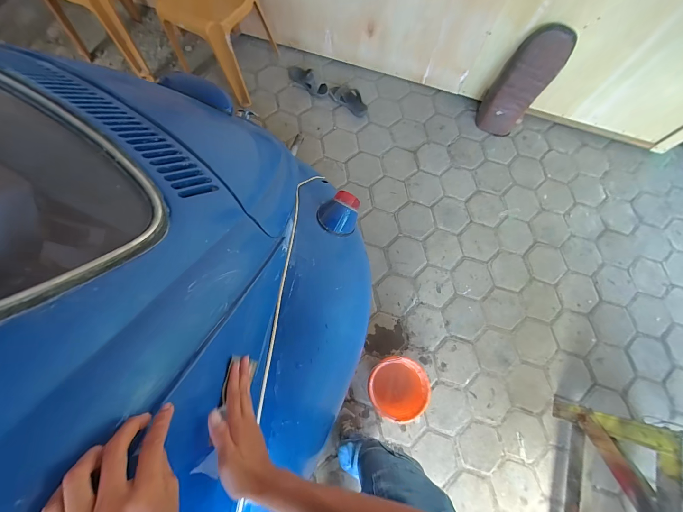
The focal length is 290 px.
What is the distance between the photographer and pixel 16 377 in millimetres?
246

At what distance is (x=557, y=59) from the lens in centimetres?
127.7

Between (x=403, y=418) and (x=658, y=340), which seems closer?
(x=403, y=418)

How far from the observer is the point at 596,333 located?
1.349 m

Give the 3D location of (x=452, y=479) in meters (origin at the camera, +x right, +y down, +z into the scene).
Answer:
(0.459, 0.920, 1.195)

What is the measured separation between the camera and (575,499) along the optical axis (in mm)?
1067

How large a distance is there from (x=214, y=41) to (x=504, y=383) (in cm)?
199.6

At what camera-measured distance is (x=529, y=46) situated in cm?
128.0

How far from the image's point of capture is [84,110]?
455 mm

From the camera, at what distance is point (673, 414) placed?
1255 millimetres

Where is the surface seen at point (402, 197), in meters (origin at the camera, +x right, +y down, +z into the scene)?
(0.324, -0.307, 1.531)

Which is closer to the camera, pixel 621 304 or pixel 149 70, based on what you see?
pixel 621 304

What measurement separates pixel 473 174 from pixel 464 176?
0.164 feet

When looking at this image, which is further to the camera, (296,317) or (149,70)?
(149,70)

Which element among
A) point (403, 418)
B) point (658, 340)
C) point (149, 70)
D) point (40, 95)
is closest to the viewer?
point (40, 95)

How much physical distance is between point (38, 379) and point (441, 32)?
1824mm

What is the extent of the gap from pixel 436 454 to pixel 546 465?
457mm

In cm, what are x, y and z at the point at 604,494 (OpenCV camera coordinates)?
(105.7, 95.6, 116.2)

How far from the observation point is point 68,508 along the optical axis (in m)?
0.219

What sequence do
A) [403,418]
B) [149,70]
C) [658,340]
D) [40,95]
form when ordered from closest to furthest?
[40,95] < [403,418] < [658,340] < [149,70]

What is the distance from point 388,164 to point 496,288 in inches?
33.41

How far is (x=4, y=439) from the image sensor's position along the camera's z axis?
0.231m

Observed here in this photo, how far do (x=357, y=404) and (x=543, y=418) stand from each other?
80.8cm
